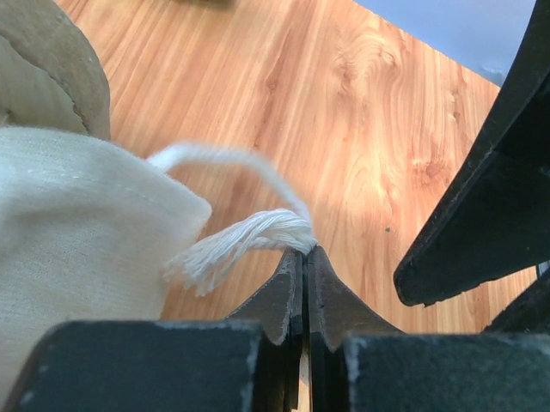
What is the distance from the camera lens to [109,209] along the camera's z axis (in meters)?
0.09

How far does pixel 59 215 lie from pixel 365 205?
20.5cm

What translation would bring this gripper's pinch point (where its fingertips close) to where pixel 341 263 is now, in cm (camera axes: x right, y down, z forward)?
(2.9, 1.7, 8.1)

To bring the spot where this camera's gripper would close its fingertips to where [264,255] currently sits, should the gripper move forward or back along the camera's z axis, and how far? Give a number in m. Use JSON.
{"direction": "forward", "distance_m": 0.065}

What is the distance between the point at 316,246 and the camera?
0.447ft

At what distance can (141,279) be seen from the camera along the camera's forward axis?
4.22 inches

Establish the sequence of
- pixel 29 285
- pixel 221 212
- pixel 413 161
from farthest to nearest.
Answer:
pixel 413 161
pixel 221 212
pixel 29 285

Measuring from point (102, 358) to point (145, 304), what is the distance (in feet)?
0.27

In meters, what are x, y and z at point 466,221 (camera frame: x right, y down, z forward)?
(0.048, 0.004, 0.090)

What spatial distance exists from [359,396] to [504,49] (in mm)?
504

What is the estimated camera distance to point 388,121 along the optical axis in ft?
0.97

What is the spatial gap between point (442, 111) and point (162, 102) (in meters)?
0.24

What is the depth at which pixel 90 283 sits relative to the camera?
0.09 meters

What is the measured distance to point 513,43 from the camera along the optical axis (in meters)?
0.40

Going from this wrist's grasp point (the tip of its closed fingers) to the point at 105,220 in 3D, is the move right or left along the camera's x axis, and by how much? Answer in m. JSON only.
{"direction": "left", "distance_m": 0.052}

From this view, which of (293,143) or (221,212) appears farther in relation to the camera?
(293,143)

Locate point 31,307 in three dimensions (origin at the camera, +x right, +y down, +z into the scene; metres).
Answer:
(-0.050, 0.021, 0.081)

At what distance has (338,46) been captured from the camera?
0.31m

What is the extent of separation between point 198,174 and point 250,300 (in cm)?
14.1

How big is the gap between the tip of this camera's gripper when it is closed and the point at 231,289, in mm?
67

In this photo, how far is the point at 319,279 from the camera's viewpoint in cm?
10.4

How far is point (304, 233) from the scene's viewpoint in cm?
12.9

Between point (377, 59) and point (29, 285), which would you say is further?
point (377, 59)

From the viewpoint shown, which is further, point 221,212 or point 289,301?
point 221,212

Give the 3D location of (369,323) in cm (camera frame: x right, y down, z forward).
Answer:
(2.0, 2.4, 7.5)

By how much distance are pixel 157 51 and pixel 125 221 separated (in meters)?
0.18

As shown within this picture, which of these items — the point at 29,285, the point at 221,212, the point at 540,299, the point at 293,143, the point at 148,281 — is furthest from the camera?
the point at 293,143
